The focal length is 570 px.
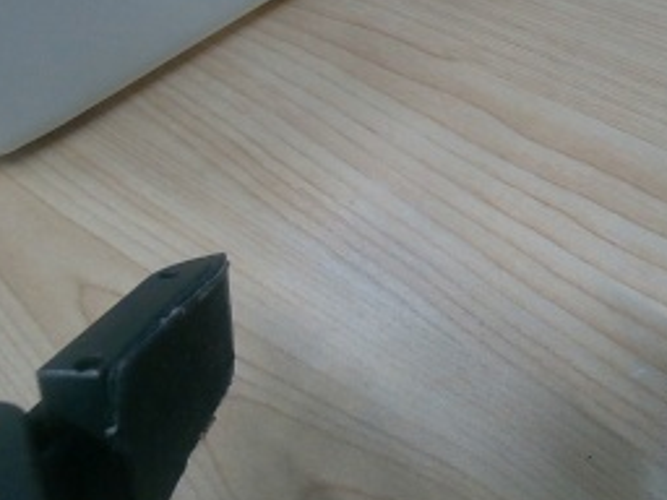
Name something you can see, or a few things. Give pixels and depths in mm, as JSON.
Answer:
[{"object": "box", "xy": [42, 29], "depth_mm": 157}]

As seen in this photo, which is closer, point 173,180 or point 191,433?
point 191,433

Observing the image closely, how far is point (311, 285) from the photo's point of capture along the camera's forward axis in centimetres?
13.6

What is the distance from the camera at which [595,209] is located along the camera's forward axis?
5.52 inches

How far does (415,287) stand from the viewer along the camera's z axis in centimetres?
13.2

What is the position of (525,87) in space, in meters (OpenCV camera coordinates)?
(0.060, -0.051, 0.173)

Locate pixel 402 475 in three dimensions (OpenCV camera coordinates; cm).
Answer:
(1.3, 4.3, 10.6)

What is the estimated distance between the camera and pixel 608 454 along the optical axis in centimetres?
10.3

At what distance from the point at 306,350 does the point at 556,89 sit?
114 mm

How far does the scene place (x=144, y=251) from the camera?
148 mm

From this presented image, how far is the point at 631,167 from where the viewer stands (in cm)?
14.8

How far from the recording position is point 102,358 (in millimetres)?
65

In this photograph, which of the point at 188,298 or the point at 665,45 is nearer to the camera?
the point at 188,298

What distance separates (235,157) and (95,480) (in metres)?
0.112

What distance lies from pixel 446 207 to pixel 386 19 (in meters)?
0.092

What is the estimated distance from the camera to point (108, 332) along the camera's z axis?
0.233 ft

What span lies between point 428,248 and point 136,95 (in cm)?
11.1

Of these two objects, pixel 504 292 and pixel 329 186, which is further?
pixel 329 186
